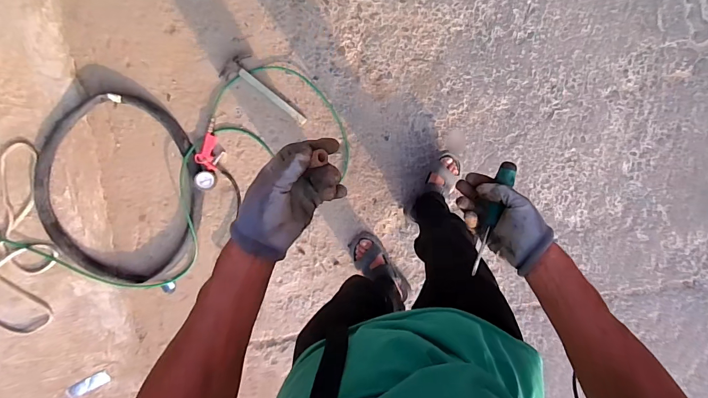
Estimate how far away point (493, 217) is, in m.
0.522
